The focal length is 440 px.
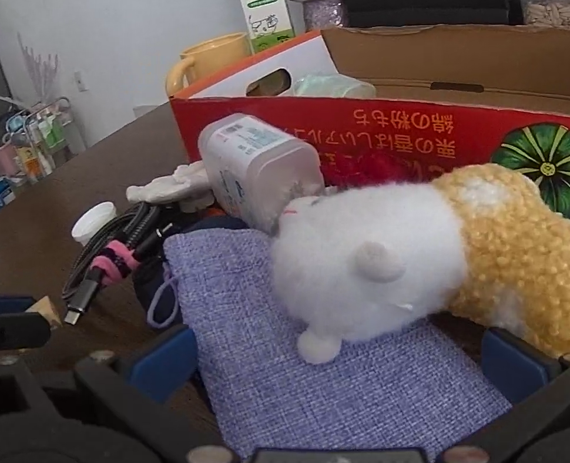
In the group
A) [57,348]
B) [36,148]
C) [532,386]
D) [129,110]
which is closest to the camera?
[532,386]

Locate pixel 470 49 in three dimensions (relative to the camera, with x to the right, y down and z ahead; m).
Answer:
(0.177, -0.179, 0.373)

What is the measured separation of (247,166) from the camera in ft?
0.714

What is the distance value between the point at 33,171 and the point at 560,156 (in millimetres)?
2188

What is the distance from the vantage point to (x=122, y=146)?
52.7 centimetres

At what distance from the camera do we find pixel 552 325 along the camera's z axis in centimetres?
11.6

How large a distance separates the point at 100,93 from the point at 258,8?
1.093m

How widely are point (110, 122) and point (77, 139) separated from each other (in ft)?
1.202

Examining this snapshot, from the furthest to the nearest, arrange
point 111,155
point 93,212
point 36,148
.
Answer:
1. point 36,148
2. point 111,155
3. point 93,212

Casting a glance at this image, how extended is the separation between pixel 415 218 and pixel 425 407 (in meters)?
0.065

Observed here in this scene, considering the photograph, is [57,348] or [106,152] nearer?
[57,348]

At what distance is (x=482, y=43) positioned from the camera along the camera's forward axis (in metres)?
0.361

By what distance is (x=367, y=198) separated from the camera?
150 mm

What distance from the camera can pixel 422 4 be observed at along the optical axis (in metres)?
0.538

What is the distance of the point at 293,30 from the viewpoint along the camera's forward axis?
2.241 ft

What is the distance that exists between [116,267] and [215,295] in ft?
0.269

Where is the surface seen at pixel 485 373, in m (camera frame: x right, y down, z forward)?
(0.061, 0.045, 0.120)

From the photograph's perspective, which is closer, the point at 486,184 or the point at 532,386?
the point at 532,386

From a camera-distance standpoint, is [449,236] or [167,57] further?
[167,57]

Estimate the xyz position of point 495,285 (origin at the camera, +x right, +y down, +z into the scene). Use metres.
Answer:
(0.070, 0.019, 0.135)

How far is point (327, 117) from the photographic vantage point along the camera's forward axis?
251 millimetres

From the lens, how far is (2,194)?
7.600 feet

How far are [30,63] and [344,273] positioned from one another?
7.691 feet
